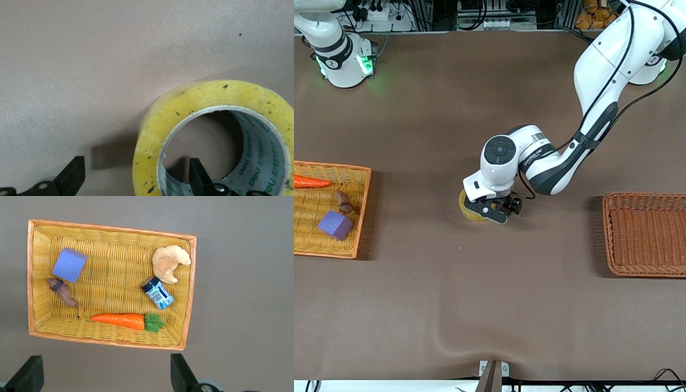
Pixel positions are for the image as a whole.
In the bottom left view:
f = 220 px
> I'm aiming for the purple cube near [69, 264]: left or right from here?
Left
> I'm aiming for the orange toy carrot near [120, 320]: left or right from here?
Right
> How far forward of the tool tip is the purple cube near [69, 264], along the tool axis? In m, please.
About 0.357 metres
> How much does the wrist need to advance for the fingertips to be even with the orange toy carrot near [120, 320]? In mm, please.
About 396 millimetres
